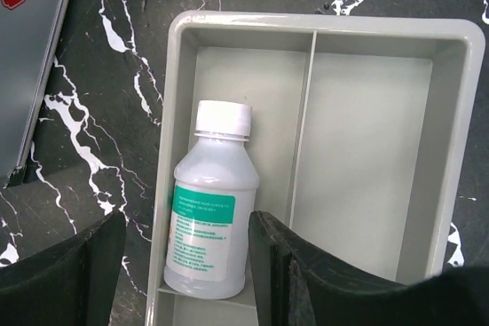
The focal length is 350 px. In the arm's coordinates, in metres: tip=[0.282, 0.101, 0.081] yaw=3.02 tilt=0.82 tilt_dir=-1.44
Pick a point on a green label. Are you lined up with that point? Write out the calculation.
Green label: at (213, 201)
Spot straight below the gripper: (199, 208)
Error right in the picture ≈ 0.007 m
Error up in the picture ≈ 0.004 m
Picture right, in the arm's axes = (cos(yaw), sin(yaw)) = (cos(3.02), sin(3.02)) = (-0.993, 0.121)
Picture up, in the arm's axes = (-sin(yaw), cos(yaw)) = (-0.121, -0.993)
Move = error right * picture right + error up * picture up = 0.007 * (-0.993, 0.121) + 0.004 * (-0.121, -0.993) = (-0.007, -0.003) m
New position = tip + move = (0.282, 0.101) + (-0.007, -0.003) = (0.275, 0.098) m
Length of the move = sqrt((-0.007)^2 + (-0.003)^2) = 0.008 m
Lined up (within 0.02 m)? 0.008 < 0.02, so yes
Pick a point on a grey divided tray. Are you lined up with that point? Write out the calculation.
Grey divided tray: at (366, 130)
Spot straight below the gripper: (199, 208)
Error right in the picture ≈ 0.083 m
Error up in the picture ≈ 0.039 m
Picture right, in the arm's axes = (cos(yaw), sin(yaw)) = (cos(3.02), sin(3.02)) = (-0.993, 0.121)
Picture up, in the arm's axes = (-sin(yaw), cos(yaw)) = (-0.121, -0.993)
Move = error right * picture right + error up * picture up = 0.083 * (-0.993, 0.121) + 0.039 * (-0.121, -0.993) = (-0.087, -0.029) m
New position = tip + move = (0.282, 0.101) + (-0.087, -0.029) = (0.195, 0.072) m
Length of the move = sqrt((-0.087)^2 + (-0.029)^2) = 0.092 m
Lined up (within 0.02 m)? 0.092 >= 0.02, so no
